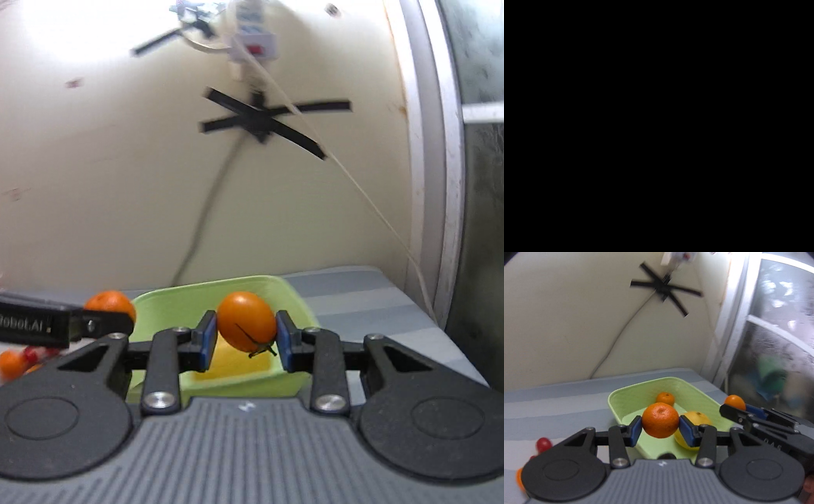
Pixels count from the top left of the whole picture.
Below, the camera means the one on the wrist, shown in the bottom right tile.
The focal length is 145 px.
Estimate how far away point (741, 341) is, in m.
0.458
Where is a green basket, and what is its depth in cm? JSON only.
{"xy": [616, 399], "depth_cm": 24.1}
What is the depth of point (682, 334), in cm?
43.9
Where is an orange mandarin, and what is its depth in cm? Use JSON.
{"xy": [660, 419], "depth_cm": 13.1}
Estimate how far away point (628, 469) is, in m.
0.054
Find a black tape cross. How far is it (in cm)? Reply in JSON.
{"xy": [664, 288], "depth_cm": 31.5}
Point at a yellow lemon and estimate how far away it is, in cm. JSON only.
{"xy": [694, 416], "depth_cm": 20.7}
